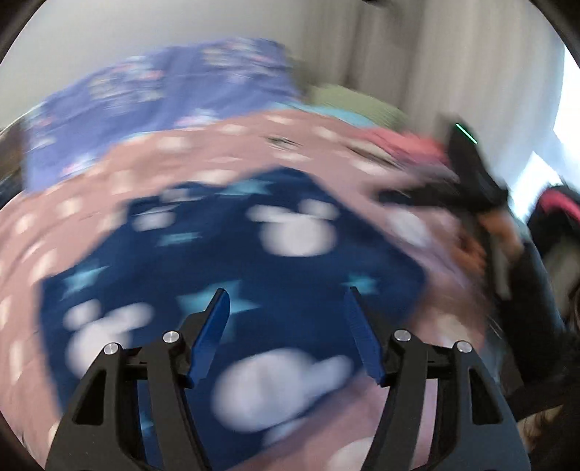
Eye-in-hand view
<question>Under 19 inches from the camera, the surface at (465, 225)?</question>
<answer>yep</answer>
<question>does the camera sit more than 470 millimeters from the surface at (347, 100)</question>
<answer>yep</answer>
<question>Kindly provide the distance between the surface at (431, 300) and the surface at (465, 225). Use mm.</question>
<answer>about 108 millimeters</answer>
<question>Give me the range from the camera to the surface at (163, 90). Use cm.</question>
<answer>about 74 centimeters</answer>
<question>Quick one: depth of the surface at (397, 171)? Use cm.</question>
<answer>about 44 centimeters</answer>
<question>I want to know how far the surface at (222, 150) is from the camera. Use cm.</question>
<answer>about 60 centimeters</answer>
